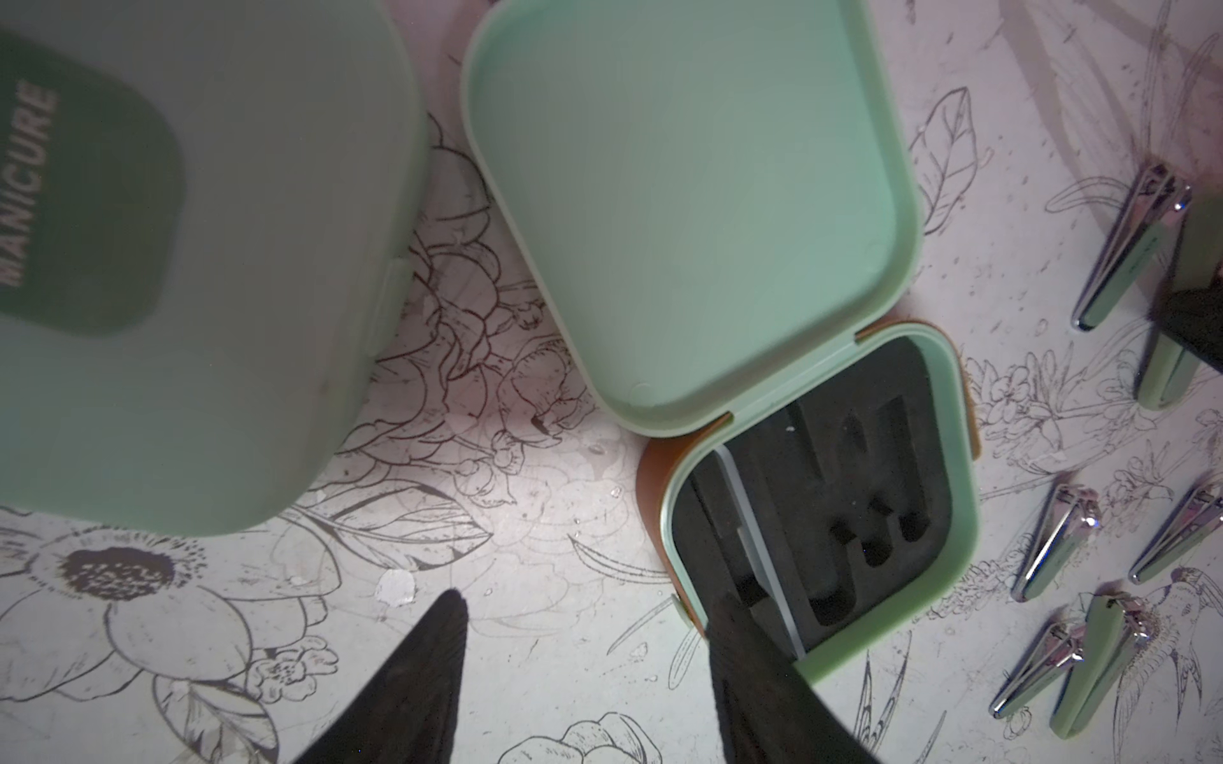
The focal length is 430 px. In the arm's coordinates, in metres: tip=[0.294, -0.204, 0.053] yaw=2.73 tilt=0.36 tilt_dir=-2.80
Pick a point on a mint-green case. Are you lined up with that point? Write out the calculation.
Mint-green case: at (685, 136)
Where the gripper would land: (555, 516)
Error right in the image: about 0.038 m
Error up in the image: about 0.104 m
Image right, in the arm's axes = (cos(yaw), sin(yaw)) = (cos(2.73), sin(2.73)) = (-0.916, 0.400)
Image up, in the arm's axes = (-sin(yaw), cos(yaw)) = (-0.400, -0.916)
Move = error right * image right + error up * image up = 0.038 * (-0.916, 0.400) + 0.104 * (-0.400, -0.916) = (-0.076, -0.080) m
Target = tip + move = (0.294, -0.204) + (-0.076, -0.080) = (0.218, -0.284) m
Length of the move = sqrt((-0.076)^2 + (-0.080)^2) = 0.110 m
Lined up (within 0.02 m)? 0.110 >= 0.02, so no
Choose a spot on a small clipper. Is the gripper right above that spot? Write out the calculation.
Small clipper: at (1072, 510)
Where the gripper would land: (555, 516)
Error right in the image: about 0.225 m
Error up in the image: about -0.026 m
Image right, in the arm's axes = (cos(yaw), sin(yaw)) = (cos(2.73), sin(2.73)) = (-0.916, 0.400)
Image up, in the arm's axes = (-sin(yaw), cos(yaw)) = (-0.400, -0.916)
Move = error right * image right + error up * image up = 0.225 * (-0.916, 0.400) + (-0.026) * (-0.400, -0.916) = (-0.196, 0.114) m
Target = tip + move = (0.294, -0.204) + (-0.196, 0.114) = (0.098, -0.090) m
Length of the move = sqrt((-0.196)^2 + 0.114^2) = 0.227 m
Lined up (within 0.02 m)? 0.227 >= 0.02, so no
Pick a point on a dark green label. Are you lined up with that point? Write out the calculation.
Dark green label: at (91, 163)
Where the gripper would land: (555, 516)
Error right in the image: about -0.080 m
Error up in the image: about 0.087 m
Image right, in the arm's axes = (cos(yaw), sin(yaw)) = (cos(2.73), sin(2.73)) = (-0.916, 0.400)
Image up, in the arm's axes = (-sin(yaw), cos(yaw)) = (-0.400, -0.916)
Move = error right * image right + error up * image up = -0.080 * (-0.916, 0.400) + 0.087 * (-0.400, -0.916) = (0.038, -0.112) m
Target = tip + move = (0.294, -0.204) + (0.038, -0.112) = (0.332, -0.316) m
Length of the move = sqrt(0.038^2 + (-0.112)^2) = 0.118 m
Lined up (within 0.02 m)? 0.118 >= 0.02, so no
